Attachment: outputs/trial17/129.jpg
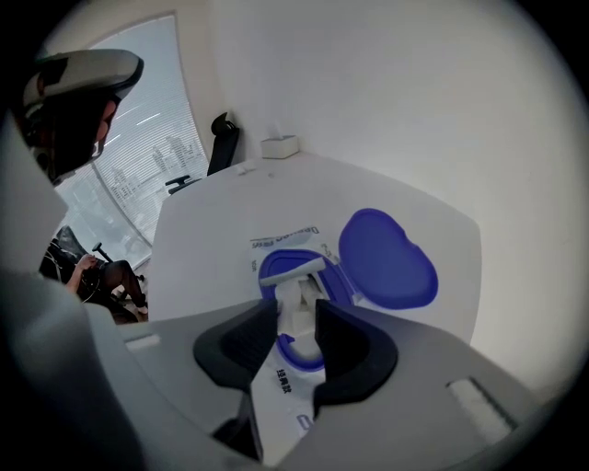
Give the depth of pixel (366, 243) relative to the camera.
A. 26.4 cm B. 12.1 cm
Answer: B.
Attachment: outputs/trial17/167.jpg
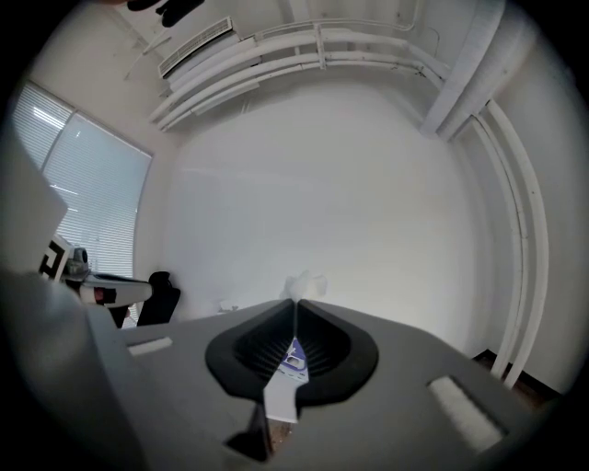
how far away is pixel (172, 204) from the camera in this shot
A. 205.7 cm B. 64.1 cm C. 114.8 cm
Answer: C.
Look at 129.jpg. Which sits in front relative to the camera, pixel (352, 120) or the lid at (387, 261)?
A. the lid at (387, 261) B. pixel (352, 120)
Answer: A.
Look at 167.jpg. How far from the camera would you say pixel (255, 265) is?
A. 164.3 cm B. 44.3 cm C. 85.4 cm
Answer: C.
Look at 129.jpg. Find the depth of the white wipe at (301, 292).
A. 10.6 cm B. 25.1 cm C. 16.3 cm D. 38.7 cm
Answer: A.
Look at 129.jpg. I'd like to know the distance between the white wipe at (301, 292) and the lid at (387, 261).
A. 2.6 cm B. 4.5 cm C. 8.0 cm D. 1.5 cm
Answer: C.
